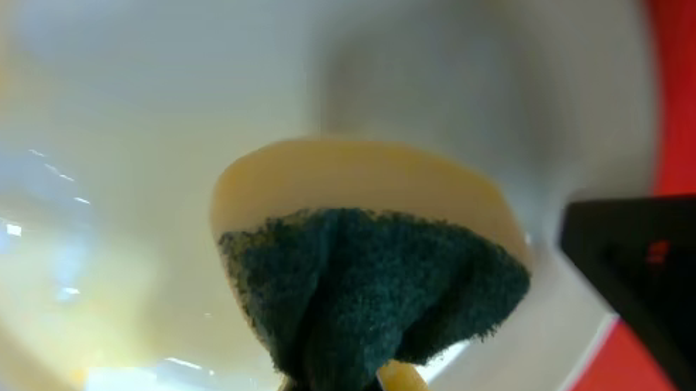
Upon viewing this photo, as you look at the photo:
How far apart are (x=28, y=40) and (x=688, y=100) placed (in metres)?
0.175

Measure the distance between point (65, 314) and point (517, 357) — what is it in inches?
4.84

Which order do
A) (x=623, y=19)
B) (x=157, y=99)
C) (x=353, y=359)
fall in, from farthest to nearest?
1. (x=623, y=19)
2. (x=157, y=99)
3. (x=353, y=359)

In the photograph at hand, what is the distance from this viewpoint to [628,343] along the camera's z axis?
0.532 feet

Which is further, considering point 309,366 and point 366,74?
point 366,74

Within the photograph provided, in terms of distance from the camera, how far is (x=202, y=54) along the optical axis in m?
0.101

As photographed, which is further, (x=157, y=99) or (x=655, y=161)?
(x=655, y=161)

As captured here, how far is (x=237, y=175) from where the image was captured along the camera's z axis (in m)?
0.106

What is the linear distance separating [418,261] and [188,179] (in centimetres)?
6.3

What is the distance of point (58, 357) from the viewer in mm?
117

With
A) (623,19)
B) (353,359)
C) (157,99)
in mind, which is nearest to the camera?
(353,359)

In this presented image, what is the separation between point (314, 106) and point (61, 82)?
0.183 ft

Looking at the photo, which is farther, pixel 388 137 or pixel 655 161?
pixel 655 161

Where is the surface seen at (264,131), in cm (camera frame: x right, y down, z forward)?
(-2.0, -1.5, 10.8)

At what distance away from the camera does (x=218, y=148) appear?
4.20 inches

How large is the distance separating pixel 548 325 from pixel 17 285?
0.141m

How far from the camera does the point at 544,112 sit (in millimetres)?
124

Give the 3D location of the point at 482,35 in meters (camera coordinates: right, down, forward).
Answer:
(0.033, -0.039, 0.115)

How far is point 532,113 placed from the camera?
0.406ft

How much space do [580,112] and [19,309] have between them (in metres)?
0.155

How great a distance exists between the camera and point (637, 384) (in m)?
0.170

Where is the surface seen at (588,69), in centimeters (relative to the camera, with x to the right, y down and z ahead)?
(6.3, -3.3, 12.2)

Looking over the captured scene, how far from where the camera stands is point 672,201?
10.6 cm
